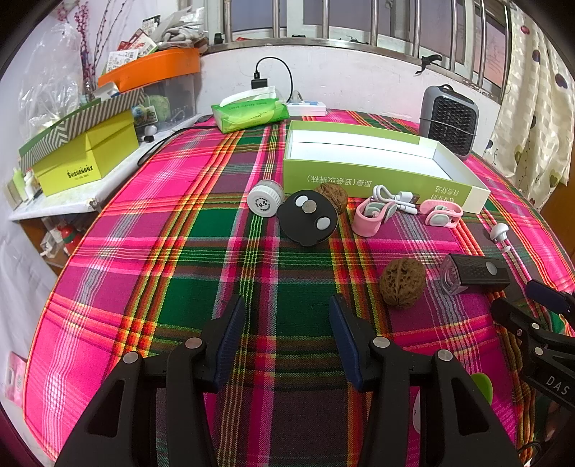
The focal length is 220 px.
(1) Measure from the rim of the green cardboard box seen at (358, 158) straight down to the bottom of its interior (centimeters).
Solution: 3.5
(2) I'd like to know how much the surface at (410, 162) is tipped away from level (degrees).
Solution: 2
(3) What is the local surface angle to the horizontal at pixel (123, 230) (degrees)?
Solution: 0
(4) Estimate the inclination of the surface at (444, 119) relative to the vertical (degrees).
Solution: 8
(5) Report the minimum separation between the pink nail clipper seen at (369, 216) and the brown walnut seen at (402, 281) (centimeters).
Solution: 4.2
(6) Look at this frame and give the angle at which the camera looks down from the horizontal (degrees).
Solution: 43
